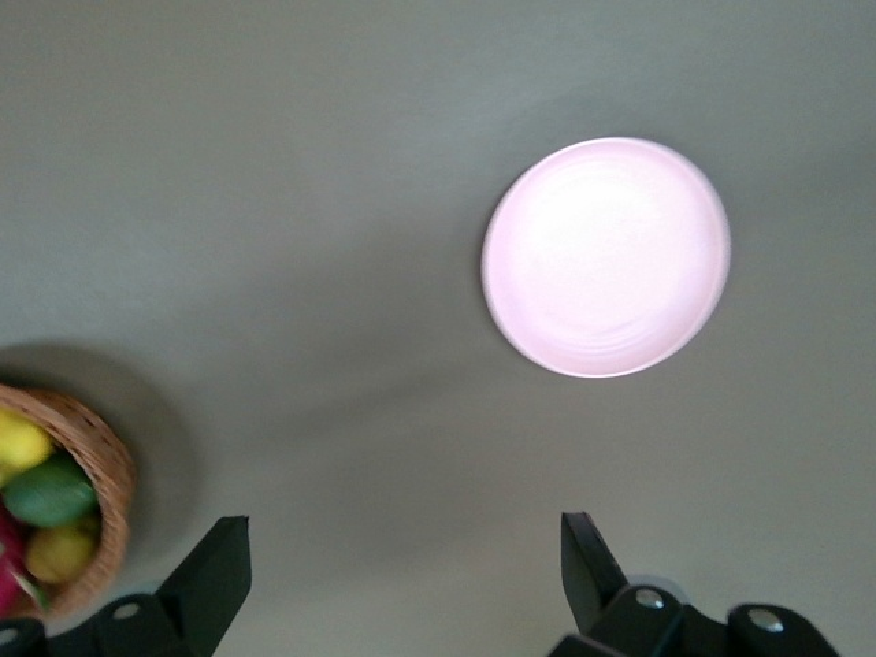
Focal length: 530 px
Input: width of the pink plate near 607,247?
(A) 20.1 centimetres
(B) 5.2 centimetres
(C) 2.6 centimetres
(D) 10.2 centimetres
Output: A
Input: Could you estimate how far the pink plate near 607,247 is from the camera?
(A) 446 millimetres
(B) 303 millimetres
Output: A
